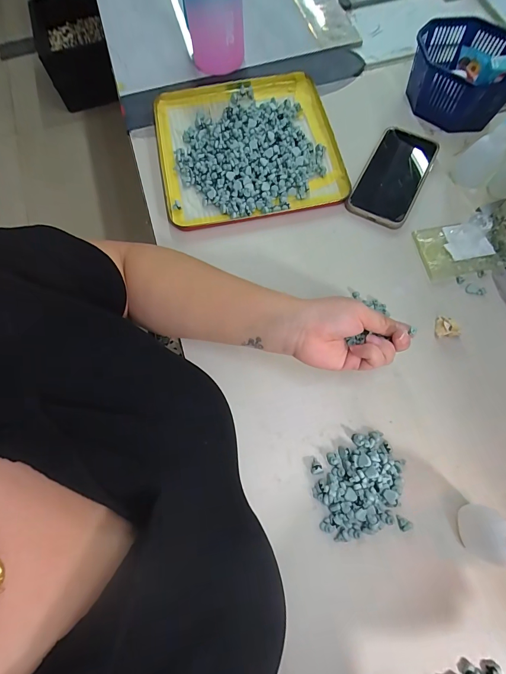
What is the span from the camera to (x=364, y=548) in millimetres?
326

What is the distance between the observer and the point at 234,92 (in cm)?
52.7

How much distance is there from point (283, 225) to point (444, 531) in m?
0.380

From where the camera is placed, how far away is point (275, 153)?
1.546ft

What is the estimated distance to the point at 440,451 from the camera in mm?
357

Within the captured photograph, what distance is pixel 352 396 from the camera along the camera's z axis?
0.372m

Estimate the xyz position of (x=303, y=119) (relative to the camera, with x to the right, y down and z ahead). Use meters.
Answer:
(0.073, -0.315, 0.498)

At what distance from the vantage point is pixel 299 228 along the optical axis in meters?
0.443

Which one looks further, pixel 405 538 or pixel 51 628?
pixel 405 538

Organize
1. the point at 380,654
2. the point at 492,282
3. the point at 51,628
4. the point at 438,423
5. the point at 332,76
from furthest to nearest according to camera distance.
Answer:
the point at 332,76, the point at 492,282, the point at 438,423, the point at 380,654, the point at 51,628

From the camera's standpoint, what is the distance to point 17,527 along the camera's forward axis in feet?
0.481

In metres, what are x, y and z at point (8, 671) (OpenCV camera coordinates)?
(-0.089, 0.122, 0.125)

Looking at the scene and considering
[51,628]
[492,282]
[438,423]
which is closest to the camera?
[51,628]

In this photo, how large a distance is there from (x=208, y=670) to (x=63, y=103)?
9.074 feet

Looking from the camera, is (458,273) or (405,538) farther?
(458,273)

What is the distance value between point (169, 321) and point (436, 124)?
19.43 inches

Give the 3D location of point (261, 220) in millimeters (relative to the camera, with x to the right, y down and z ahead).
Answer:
(11, -152, 450)

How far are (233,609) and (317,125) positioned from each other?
574mm

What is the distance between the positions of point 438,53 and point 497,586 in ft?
2.228

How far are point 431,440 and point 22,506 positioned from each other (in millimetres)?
359

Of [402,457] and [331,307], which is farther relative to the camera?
[402,457]

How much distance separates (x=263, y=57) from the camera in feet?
1.863

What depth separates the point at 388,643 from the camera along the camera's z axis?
0.306 metres
